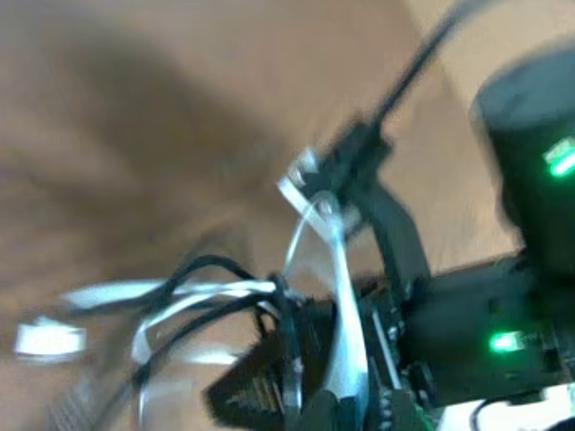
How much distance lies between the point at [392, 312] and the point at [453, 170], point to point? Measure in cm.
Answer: 57.5 cm
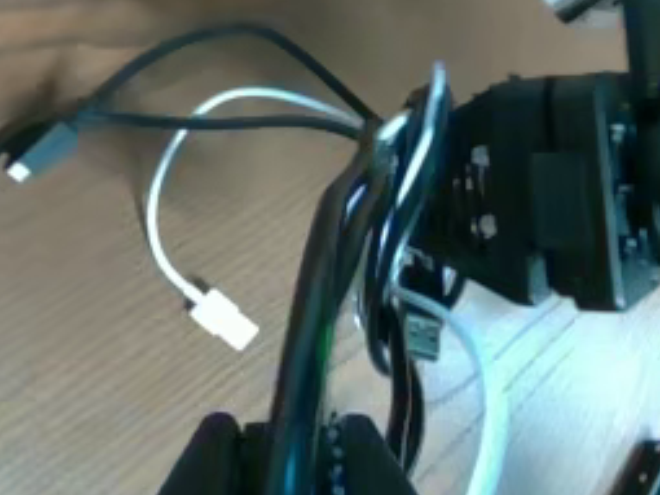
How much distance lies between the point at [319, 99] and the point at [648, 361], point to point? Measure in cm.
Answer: 39.0 cm
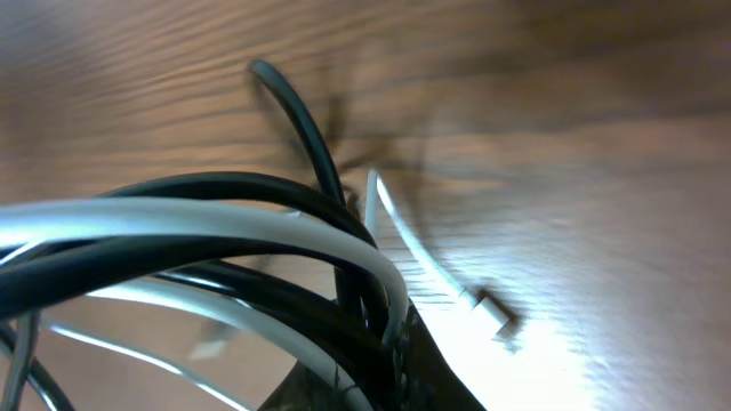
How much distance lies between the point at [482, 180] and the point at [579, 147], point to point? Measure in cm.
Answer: 3.9 cm
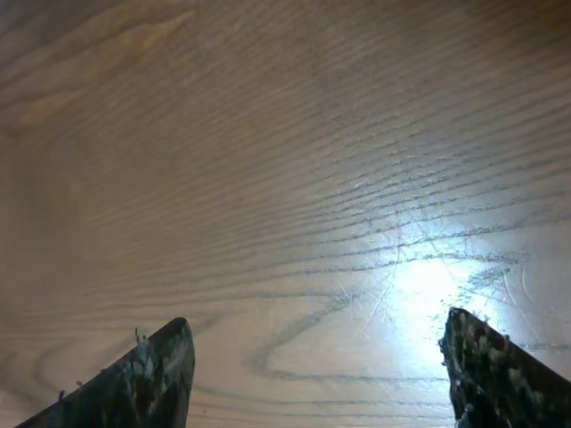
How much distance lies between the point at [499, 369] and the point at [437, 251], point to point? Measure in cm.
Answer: 13.7 cm
